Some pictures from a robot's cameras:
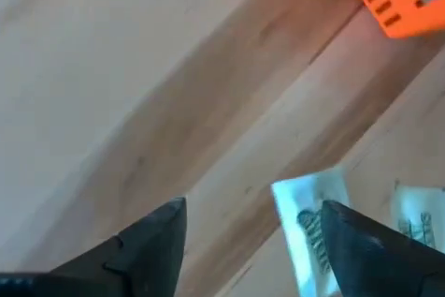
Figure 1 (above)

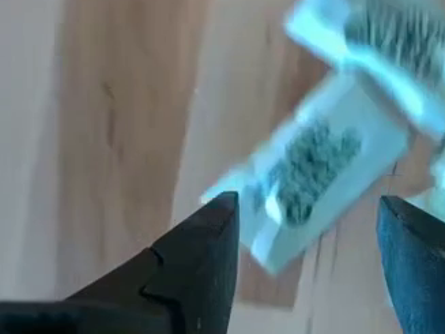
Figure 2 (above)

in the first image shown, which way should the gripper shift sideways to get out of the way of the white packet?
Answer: left
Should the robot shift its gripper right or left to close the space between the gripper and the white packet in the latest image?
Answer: right
